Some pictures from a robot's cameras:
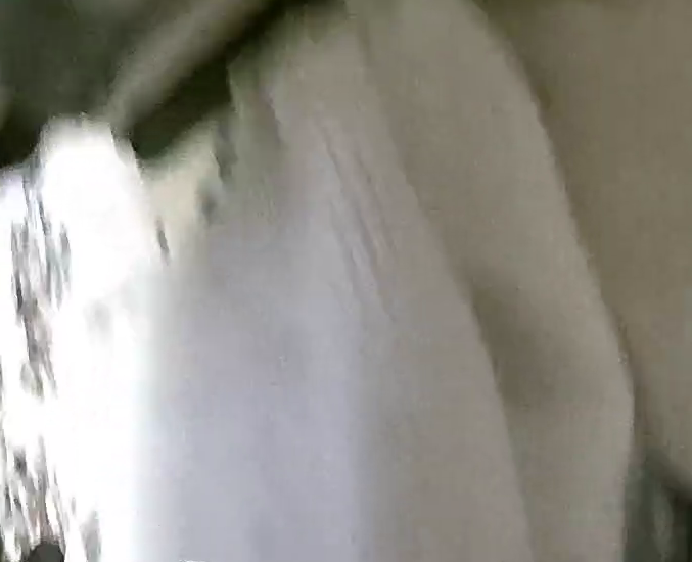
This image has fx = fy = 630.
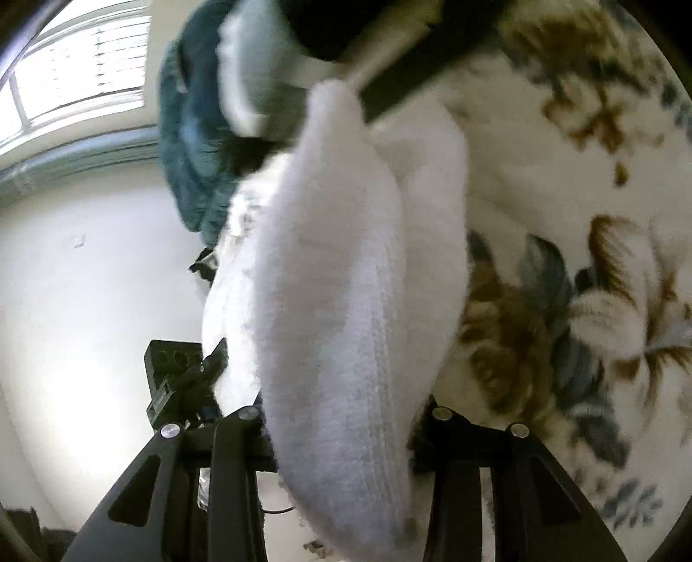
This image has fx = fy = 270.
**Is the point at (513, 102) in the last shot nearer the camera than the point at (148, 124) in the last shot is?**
yes

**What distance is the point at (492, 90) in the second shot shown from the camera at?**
109 millimeters

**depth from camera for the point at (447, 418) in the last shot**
77 millimeters

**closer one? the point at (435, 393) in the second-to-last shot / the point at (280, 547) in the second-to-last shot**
the point at (435, 393) in the second-to-last shot

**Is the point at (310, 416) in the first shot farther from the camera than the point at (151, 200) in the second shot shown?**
no

